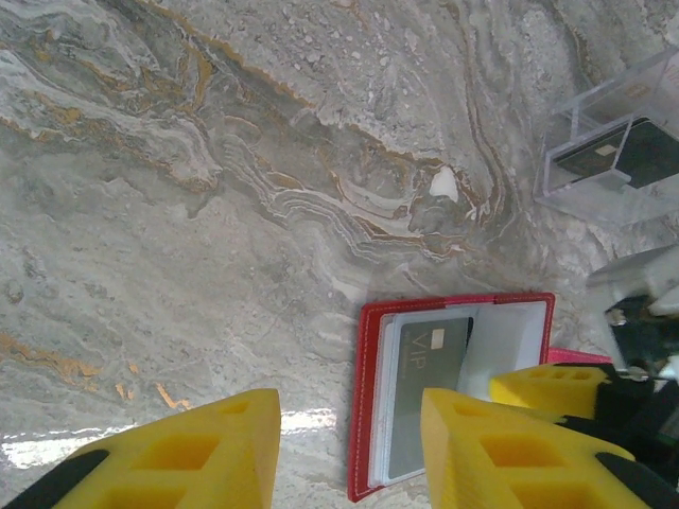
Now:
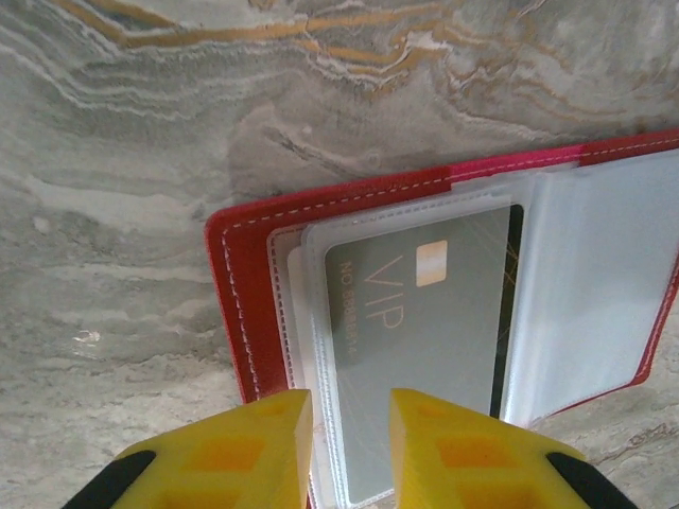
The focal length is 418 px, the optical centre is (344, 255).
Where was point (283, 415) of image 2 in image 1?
on the gripper
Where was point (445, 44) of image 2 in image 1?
[462, 249]
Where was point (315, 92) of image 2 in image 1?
[421, 260]
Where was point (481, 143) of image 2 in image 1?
[471, 288]
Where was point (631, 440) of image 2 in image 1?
hidden
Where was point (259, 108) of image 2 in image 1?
[403, 263]
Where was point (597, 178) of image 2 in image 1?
[516, 310]
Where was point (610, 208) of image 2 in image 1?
[522, 325]
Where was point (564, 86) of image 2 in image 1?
[502, 270]
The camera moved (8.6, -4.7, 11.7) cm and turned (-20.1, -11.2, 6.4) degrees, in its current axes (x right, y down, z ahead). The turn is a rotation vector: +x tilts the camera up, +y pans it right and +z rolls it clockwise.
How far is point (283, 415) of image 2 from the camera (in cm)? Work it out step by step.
Same point in image 1: it moves with the camera, so can't triangulate
Depth ≈ 7.5 cm
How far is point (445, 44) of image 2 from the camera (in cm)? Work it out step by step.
Same point in image 1: (462, 249)
Lens distortion: small
Without the rotation = (462, 249) rotated by (20.1, 11.2, -6.4) degrees = (561, 67)
Shift in x = 561 - 445 = 116 px
Pixels from centre = 561 - 344 = 217 px
Depth = (focal length · move right - pixels from centre · move ahead) / shift = (418 · 8.6 - 217 · 11.7) / 116 = (3594.8 - 2538.9) / 116 = 1055.9 / 116 = 9.1 cm
